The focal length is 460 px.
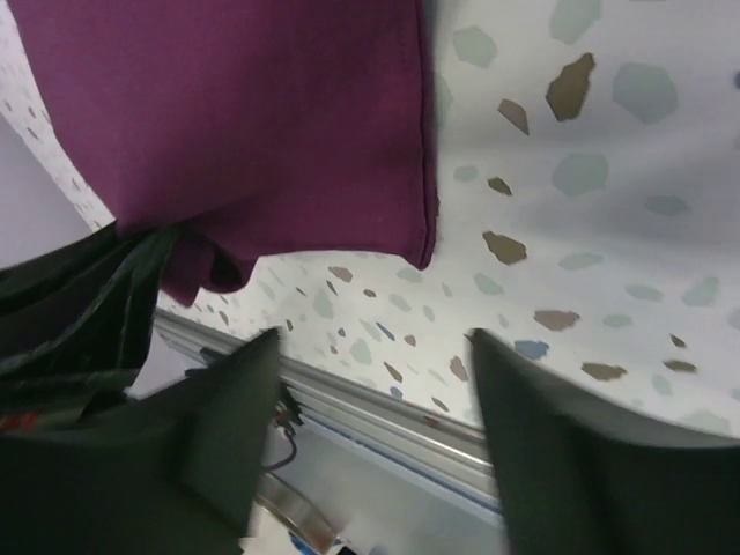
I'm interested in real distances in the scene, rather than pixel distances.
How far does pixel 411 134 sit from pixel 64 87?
161mm

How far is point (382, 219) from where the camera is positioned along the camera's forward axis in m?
0.218

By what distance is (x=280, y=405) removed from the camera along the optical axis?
528mm

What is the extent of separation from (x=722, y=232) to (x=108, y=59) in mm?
228

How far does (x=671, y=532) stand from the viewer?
55 millimetres

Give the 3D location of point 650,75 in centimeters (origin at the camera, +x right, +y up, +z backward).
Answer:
(7.2, 5.5, -11.9)

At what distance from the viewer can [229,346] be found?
1.795 ft

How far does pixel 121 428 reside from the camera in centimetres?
7.0

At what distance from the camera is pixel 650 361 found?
0.579 ft

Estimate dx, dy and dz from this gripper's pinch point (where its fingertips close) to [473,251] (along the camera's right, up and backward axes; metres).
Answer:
(0.043, 0.032, -0.051)

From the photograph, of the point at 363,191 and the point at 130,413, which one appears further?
the point at 363,191

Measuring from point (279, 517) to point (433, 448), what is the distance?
684 mm

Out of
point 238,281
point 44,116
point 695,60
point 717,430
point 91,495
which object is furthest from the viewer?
point 44,116

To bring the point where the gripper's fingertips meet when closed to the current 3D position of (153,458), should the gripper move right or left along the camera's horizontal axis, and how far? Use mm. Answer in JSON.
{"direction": "left", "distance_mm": 33}

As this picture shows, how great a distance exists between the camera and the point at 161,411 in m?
0.082

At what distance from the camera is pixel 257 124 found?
17.9 centimetres

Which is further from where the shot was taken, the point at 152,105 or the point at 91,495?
the point at 152,105

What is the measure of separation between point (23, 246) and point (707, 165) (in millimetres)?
773

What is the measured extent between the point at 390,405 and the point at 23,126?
0.549 metres

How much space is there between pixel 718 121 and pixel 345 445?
0.447 meters

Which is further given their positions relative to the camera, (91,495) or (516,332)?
(516,332)

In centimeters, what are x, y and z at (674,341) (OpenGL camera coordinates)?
(10.8, -2.1, -16.4)

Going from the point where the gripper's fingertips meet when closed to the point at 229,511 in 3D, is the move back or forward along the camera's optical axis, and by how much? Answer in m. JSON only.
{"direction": "back", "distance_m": 0.047}

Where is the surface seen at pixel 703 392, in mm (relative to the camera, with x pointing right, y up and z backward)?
(122, -41, -170)

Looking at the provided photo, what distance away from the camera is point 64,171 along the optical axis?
1.796ft

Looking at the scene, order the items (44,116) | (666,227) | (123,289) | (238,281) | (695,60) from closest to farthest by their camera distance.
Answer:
(695,60) < (666,227) < (123,289) < (238,281) < (44,116)

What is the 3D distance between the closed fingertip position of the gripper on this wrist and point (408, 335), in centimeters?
13.1
